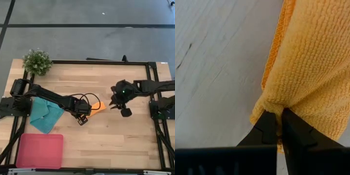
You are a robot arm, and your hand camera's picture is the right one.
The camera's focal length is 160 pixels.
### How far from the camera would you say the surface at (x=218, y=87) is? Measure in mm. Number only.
110

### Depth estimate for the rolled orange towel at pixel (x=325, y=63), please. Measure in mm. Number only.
95

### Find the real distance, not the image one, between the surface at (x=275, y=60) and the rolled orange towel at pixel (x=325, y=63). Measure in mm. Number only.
30

